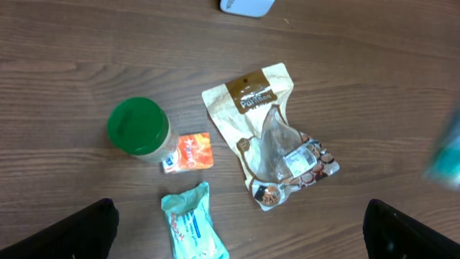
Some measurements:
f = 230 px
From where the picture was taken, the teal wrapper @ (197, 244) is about 13.1 in away.
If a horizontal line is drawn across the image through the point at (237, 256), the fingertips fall above it.
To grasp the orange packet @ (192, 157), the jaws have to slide left.
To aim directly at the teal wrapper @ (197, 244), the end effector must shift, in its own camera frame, down.
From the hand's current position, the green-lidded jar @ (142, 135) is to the left.
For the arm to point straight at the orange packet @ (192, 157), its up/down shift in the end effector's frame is 4.6 in down.
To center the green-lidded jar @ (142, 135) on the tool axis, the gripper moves 3.9 in to the left and 2.0 in down.
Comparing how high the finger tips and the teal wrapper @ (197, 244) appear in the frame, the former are higher.
